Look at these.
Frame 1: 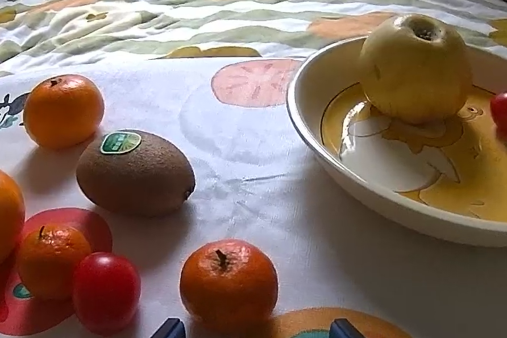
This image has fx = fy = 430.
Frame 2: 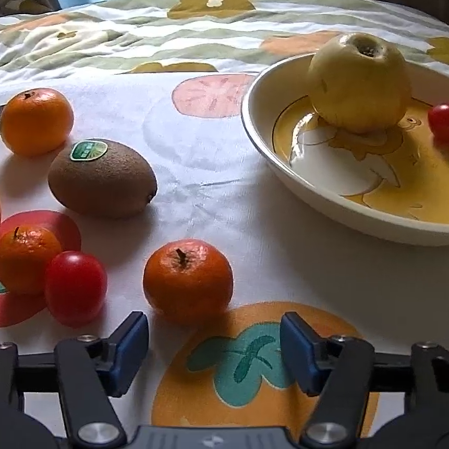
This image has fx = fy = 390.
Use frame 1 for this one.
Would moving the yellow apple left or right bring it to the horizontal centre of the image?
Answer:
left
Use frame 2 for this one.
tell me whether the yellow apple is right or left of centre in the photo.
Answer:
right
